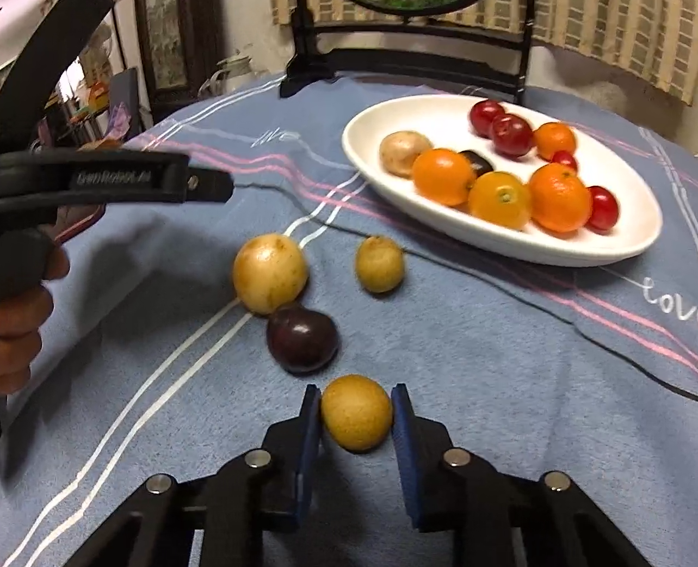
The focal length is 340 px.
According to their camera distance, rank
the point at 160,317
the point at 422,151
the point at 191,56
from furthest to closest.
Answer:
1. the point at 191,56
2. the point at 422,151
3. the point at 160,317

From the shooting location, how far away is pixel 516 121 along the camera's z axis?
0.770 feet

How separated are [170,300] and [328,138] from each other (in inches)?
8.46

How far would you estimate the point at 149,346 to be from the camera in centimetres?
14.9

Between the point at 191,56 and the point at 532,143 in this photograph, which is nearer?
the point at 532,143

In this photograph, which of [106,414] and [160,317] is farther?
[160,317]

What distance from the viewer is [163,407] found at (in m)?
0.126

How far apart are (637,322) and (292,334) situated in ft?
0.611

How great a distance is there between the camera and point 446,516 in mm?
58

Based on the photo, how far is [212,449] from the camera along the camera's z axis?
0.376 ft

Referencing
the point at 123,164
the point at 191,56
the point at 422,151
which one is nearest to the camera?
the point at 123,164

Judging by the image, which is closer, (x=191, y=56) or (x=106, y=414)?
(x=106, y=414)

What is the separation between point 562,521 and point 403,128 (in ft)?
1.005

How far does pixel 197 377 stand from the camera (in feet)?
0.454

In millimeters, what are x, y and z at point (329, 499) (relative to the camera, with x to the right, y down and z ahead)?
(-7, 77, 101)

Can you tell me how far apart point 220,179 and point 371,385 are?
12.3cm

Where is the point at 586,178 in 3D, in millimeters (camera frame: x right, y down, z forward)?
(208, -98, 232)

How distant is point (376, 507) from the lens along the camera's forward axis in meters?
0.098

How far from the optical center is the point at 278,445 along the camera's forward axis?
82 millimetres

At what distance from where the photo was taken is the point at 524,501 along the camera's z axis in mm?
59

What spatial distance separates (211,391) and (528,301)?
0.160m

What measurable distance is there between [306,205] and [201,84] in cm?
147.1

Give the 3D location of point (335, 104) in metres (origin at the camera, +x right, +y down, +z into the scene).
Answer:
(-0.017, -0.221, 0.370)
